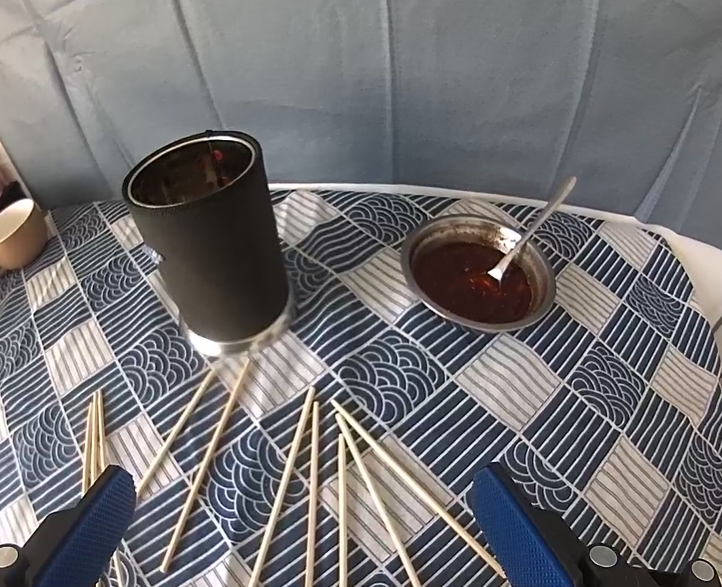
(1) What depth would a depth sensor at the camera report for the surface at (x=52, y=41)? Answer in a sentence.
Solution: Looking through the camera, the surface at (x=52, y=41) is about 13.1 in away.
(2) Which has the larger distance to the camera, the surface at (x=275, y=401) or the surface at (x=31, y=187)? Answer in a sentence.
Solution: Between the surface at (x=275, y=401) and the surface at (x=31, y=187), the more distant from the lens is the surface at (x=31, y=187).
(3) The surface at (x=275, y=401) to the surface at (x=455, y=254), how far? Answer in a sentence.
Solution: A straight line from the surface at (x=275, y=401) to the surface at (x=455, y=254) would be 8.8 in long.
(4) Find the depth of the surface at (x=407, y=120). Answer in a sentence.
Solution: The surface at (x=407, y=120) appears at a camera distance of 17.0 in.
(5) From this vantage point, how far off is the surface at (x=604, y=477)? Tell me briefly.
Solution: The depth of the surface at (x=604, y=477) is 10.9 in.
